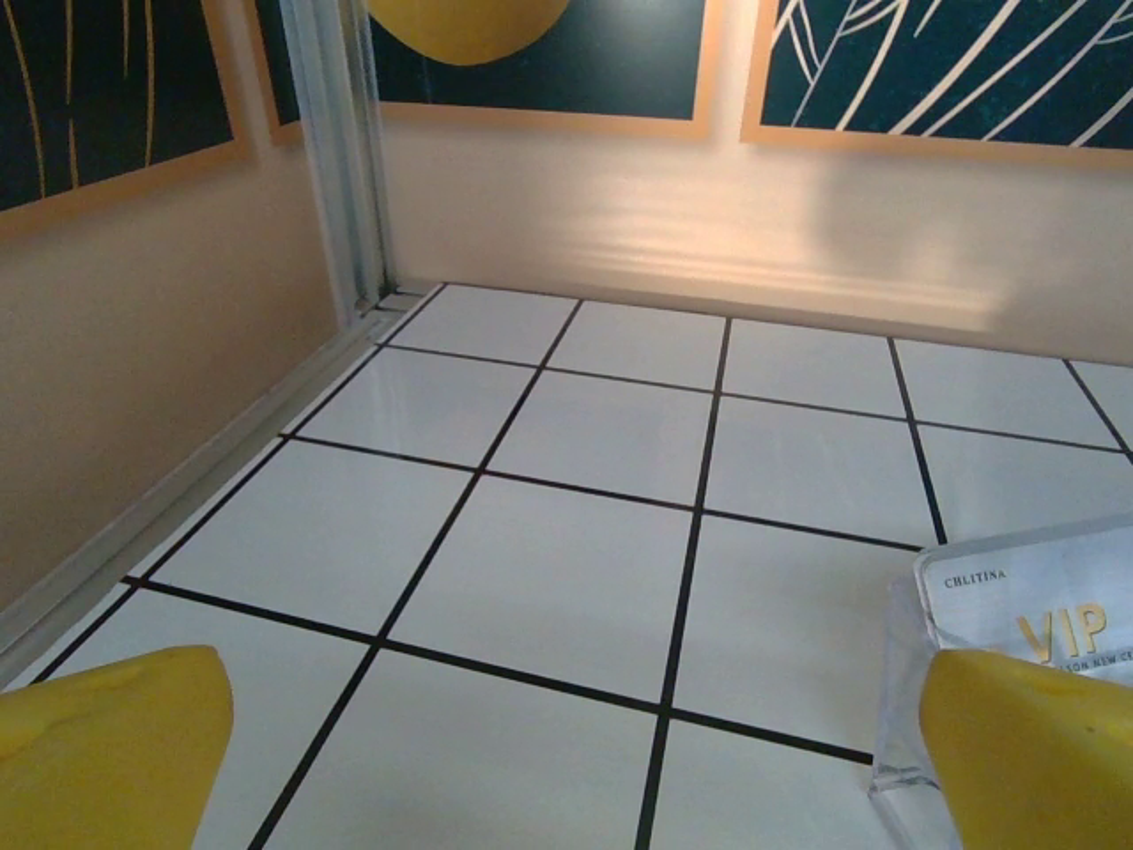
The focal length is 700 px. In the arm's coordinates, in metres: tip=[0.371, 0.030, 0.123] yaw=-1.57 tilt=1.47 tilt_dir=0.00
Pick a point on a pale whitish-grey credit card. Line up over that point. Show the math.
Pale whitish-grey credit card: pixel (1045, 597)
Where the gripper would land: below the picture
Offset right in the picture ≈ 0.125 m
Offset up in the picture ≈ 0.069 m
Picture right, in the arm's axes = (cos(yaw), sin(yaw)) = (cos(-1.57), sin(-1.57)) = (0.001, -1.000)
Picture up, in the arm's axes = (-sin(yaw), cos(yaw)) = (1.000, 0.001)
Move = offset right × picture right + offset up × picture up = 0.125 × (0.001, -1.000) + 0.069 × (1.000, 0.001) = (0.069, -0.125) m
New position = tip + move = (0.371, 0.030) + (0.069, -0.125) = (0.440, -0.095) m
Length of the move = √(0.069² + (-0.125)²) = 0.143 m
Lined up already (within 0.02 m)? 0.143 ≥ 0.02, so no
